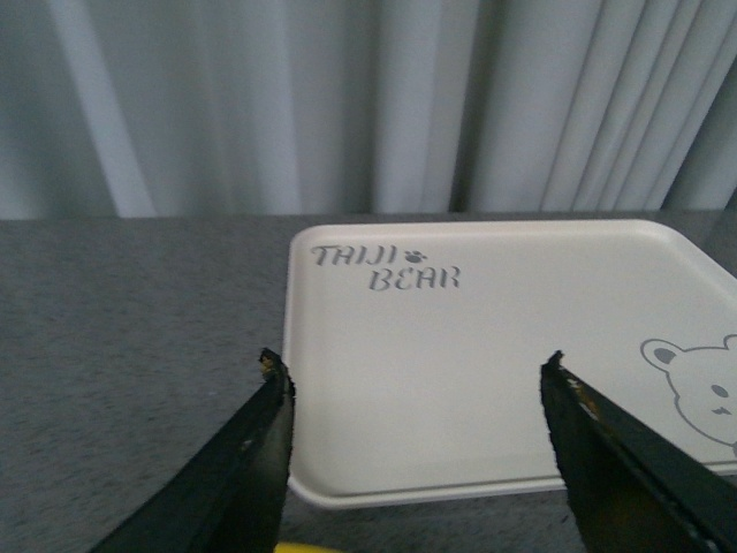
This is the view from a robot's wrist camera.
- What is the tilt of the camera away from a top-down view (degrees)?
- 55°
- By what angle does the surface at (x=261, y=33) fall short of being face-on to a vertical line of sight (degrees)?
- 87°
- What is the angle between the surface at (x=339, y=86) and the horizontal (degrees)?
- 88°
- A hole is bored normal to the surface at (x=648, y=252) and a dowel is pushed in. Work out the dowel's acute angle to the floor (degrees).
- 85°
